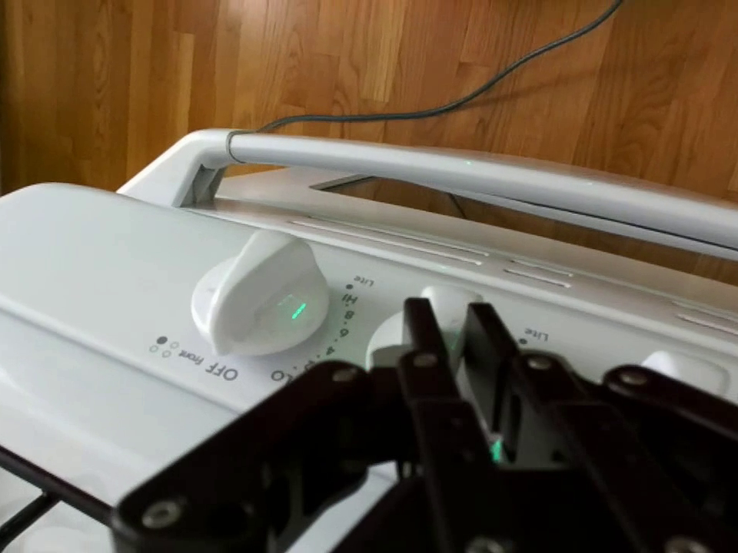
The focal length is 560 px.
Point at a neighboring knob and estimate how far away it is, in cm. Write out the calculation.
Location: (263, 293)
Opposite edges: (211, 343), (314, 257)
Apparent span = √((314 - 211)² + (343 - 257)²) = 134 px
Actual span ≈ 5.1 cm
Distance from the camera = focal length × actual span / apparent span = 560 × 5.1 / 134 = 21.3 cm
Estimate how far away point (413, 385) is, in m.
0.118
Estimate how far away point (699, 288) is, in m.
0.314
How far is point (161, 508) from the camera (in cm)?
8.4
